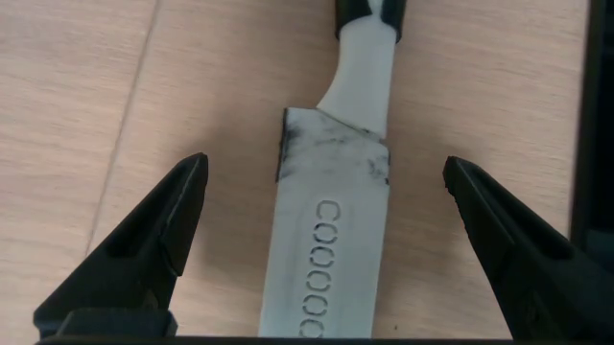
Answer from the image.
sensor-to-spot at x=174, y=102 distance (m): 0.150
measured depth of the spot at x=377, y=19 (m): 0.140
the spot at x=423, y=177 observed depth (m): 0.149
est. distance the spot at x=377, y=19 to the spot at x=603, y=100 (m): 0.117
